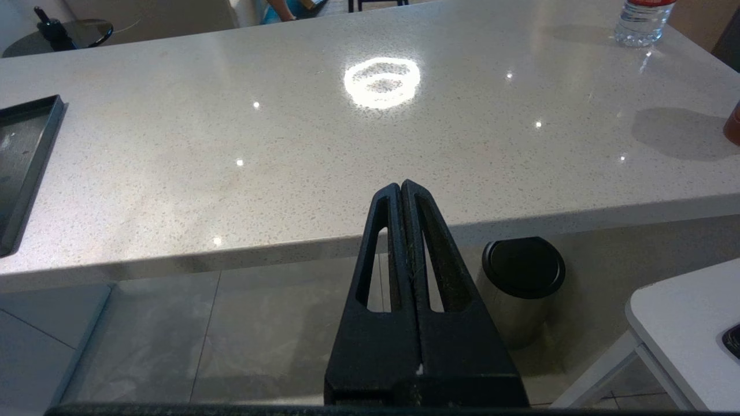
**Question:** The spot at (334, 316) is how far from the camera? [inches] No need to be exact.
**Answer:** Estimated at 47 inches.

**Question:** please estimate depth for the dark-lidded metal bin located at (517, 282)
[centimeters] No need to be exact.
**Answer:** Estimated at 90 centimeters.

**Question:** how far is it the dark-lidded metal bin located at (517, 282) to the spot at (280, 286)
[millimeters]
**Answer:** About 776 millimeters.

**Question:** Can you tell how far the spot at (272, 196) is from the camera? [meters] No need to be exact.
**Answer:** That's 0.44 meters.

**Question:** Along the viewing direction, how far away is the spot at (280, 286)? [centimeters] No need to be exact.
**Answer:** It's roughly 128 centimeters from the lens.

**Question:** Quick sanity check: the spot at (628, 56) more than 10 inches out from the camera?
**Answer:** Yep.

